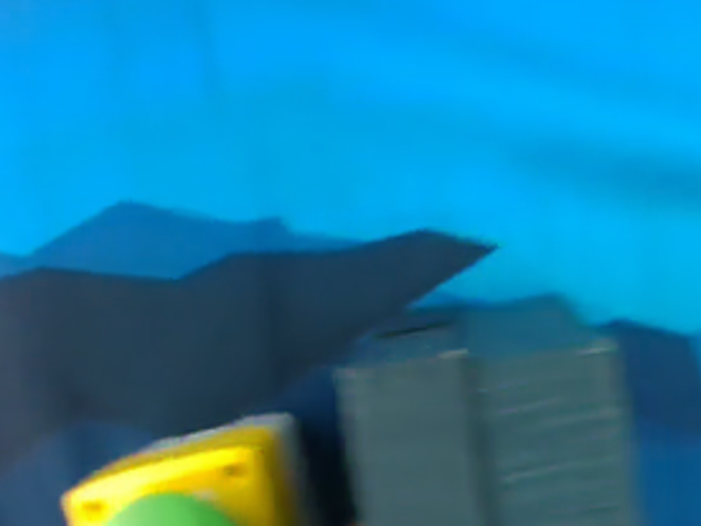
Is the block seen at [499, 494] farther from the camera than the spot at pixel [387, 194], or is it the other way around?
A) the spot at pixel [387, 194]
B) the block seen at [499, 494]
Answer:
A) the spot at pixel [387, 194]
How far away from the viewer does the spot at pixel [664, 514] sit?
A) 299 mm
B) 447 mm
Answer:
B) 447 mm
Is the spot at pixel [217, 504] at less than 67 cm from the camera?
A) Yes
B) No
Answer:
A) Yes
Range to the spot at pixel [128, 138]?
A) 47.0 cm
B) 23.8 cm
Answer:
A) 47.0 cm
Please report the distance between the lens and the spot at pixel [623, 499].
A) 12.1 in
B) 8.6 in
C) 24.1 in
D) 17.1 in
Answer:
A) 12.1 in
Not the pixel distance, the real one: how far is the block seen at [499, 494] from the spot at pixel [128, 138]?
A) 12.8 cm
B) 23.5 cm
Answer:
B) 23.5 cm
